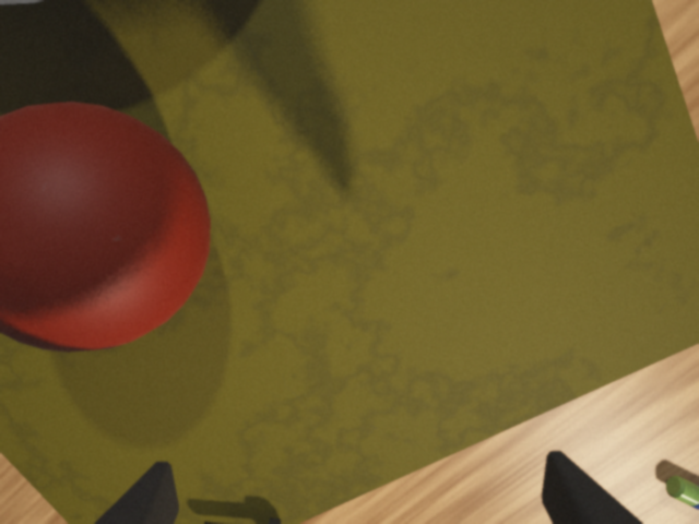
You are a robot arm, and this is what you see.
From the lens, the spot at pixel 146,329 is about 121 millimeters away.
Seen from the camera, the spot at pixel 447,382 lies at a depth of 176 millimeters.
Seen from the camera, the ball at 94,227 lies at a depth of 100 millimeters.
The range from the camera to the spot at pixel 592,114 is 147 millimeters.
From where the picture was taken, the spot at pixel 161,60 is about 141 millimeters away.
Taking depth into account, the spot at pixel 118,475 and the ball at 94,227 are 126 millimeters apart.
